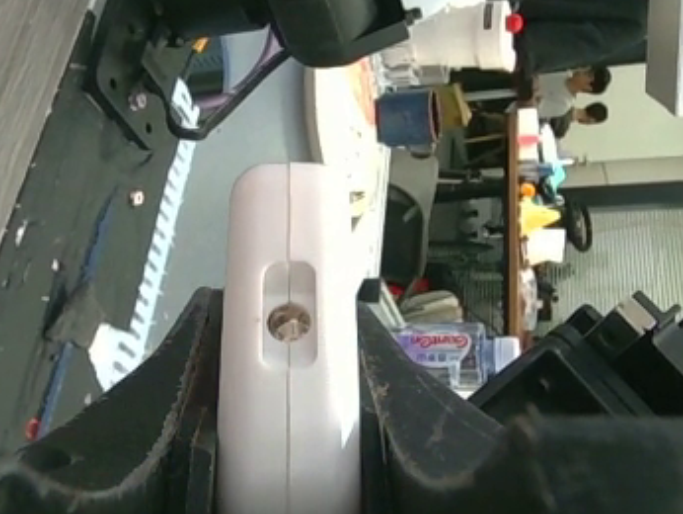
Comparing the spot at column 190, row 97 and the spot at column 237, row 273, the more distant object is the spot at column 190, row 97.
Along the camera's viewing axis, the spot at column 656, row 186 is 3712 millimeters out.
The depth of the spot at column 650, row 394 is 207 millimeters.
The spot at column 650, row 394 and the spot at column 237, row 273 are 146 millimeters apart.
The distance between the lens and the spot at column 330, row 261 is 99 millimeters.
